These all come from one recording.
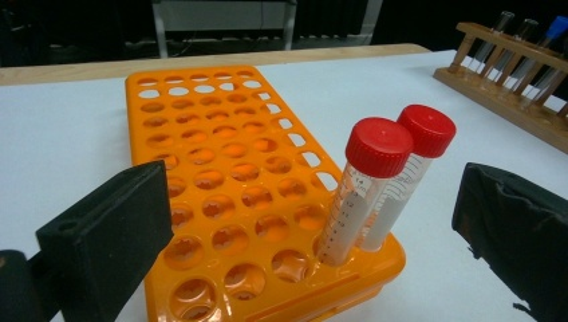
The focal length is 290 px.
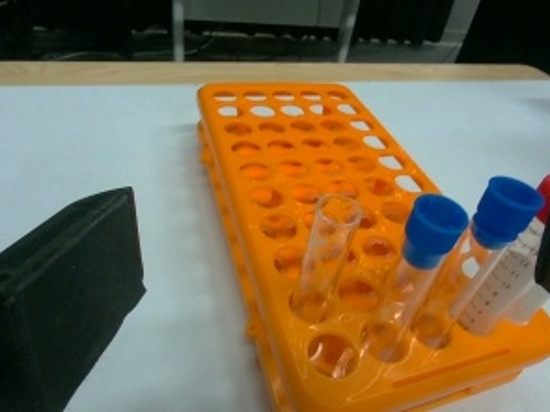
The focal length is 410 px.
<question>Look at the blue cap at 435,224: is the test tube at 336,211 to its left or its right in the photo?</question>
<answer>Left.</answer>
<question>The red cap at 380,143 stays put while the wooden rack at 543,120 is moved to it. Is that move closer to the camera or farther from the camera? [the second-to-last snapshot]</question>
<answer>Closer.</answer>
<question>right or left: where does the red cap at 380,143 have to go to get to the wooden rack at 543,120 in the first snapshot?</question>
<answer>Right.</answer>
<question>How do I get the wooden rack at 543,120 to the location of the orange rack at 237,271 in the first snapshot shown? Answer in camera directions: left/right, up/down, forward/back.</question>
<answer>35.6 centimeters left, 10.3 centimeters down and 23.6 centimeters back.</answer>
